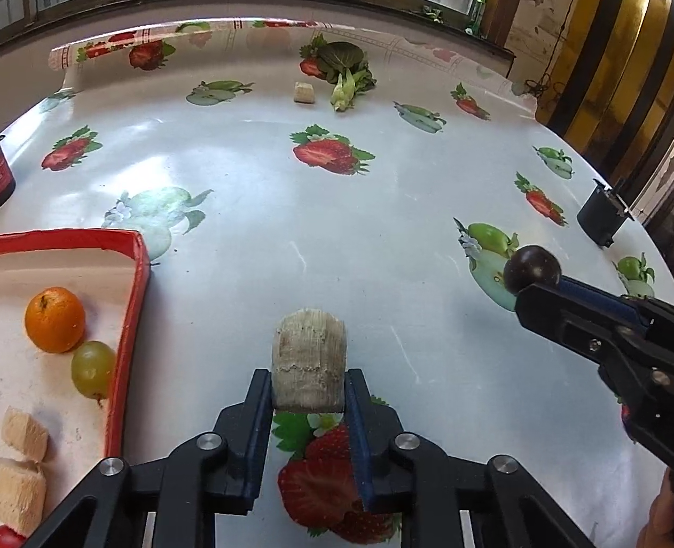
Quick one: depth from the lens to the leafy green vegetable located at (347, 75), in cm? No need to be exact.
38 centimetres
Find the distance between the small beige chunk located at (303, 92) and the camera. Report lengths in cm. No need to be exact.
35 centimetres
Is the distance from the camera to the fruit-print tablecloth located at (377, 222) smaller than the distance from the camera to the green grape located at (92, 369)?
no
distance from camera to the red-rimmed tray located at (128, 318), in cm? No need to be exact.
12 centimetres
